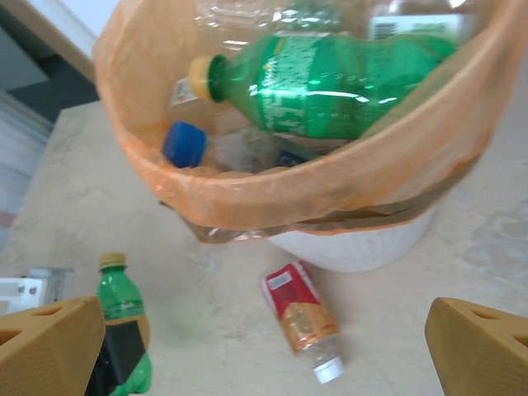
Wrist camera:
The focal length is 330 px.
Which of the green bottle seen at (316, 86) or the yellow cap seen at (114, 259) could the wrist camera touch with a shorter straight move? The green bottle.
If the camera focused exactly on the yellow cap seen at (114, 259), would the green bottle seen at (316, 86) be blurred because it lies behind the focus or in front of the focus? In front of the focus.
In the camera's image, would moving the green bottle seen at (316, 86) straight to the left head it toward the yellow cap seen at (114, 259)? Yes.
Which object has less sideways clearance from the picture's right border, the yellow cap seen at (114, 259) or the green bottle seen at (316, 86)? The green bottle.
